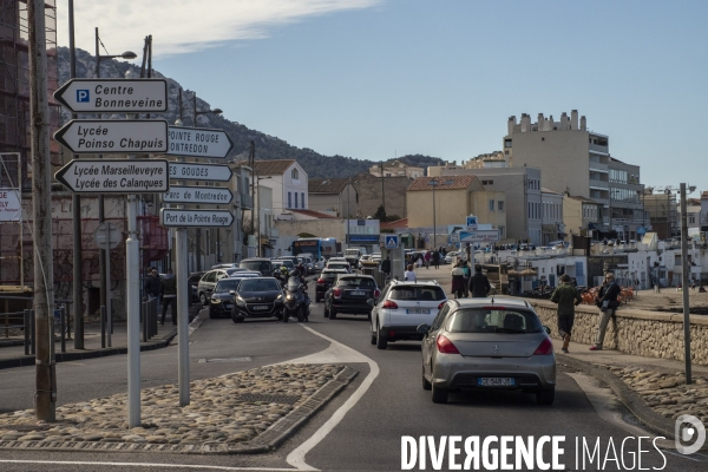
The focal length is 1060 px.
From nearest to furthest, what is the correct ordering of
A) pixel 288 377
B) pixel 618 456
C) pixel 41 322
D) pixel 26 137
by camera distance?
pixel 618 456, pixel 41 322, pixel 288 377, pixel 26 137

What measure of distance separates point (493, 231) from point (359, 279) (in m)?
5.21

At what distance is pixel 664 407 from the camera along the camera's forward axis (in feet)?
43.1

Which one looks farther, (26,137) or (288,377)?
(26,137)

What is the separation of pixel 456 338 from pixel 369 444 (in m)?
4.13

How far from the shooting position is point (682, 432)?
11422 mm

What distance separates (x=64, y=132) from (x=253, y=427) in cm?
385

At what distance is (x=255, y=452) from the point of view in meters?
9.86

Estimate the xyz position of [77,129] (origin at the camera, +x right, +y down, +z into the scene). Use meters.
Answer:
(-3.04, -1.17, 11.63)

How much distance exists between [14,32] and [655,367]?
115ft

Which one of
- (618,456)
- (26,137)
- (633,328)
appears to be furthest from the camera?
(26,137)

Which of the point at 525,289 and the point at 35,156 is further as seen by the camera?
the point at 525,289

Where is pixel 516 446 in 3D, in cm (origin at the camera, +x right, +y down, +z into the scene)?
(158, 206, 1034)

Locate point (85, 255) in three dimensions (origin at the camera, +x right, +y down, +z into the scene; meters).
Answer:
(-10.04, 0.73, 39.62)

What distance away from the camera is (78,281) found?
2578cm

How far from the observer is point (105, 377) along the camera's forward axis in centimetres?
1811

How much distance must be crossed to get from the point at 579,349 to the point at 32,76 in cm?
1521

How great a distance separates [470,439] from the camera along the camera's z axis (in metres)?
10.8

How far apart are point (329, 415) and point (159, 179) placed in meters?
3.41

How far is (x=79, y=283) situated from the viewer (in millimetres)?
25953

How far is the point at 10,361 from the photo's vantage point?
21781mm

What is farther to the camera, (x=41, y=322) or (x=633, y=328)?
(x=633, y=328)

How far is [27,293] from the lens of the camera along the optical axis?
31.5m
